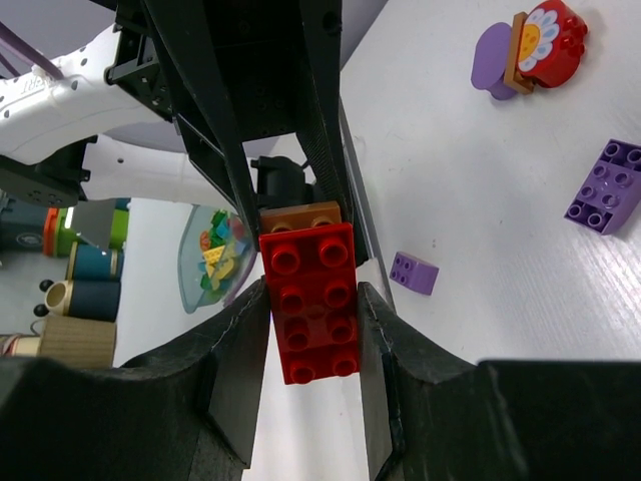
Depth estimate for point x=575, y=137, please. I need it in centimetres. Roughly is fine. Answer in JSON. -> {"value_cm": 32}
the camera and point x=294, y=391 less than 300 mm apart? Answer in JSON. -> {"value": false}
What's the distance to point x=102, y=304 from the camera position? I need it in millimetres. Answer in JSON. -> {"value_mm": 2185}
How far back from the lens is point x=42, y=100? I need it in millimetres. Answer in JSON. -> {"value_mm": 318}
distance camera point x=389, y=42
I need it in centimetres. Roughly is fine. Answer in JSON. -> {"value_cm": 57}
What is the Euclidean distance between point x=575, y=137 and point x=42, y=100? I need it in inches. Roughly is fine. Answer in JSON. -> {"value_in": 17}
